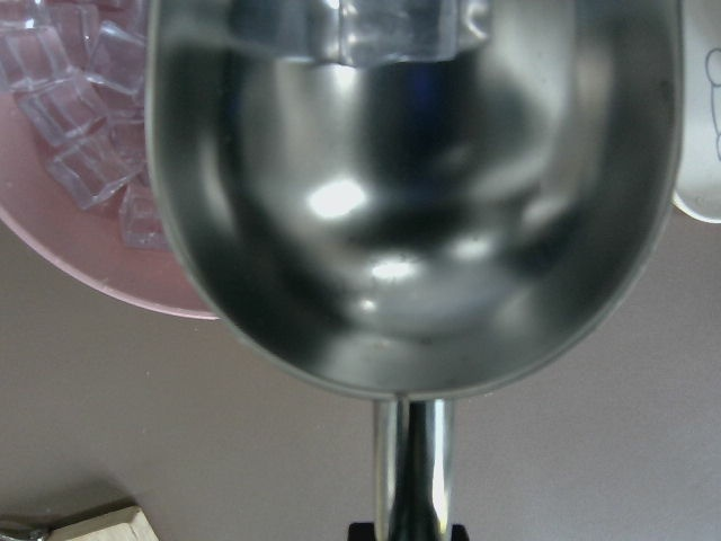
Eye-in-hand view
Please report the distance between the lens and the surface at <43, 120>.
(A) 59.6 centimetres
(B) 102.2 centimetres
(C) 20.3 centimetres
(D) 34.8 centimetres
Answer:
C
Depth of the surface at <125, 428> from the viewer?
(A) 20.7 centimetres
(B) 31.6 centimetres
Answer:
B
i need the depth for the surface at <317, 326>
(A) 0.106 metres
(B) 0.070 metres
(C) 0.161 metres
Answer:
A
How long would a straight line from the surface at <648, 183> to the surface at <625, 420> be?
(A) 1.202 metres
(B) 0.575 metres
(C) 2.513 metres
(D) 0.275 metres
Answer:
D
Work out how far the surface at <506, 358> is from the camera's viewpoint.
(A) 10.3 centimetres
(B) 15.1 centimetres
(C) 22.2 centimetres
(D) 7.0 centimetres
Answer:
A
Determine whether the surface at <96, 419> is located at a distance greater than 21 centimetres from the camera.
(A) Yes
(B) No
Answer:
A
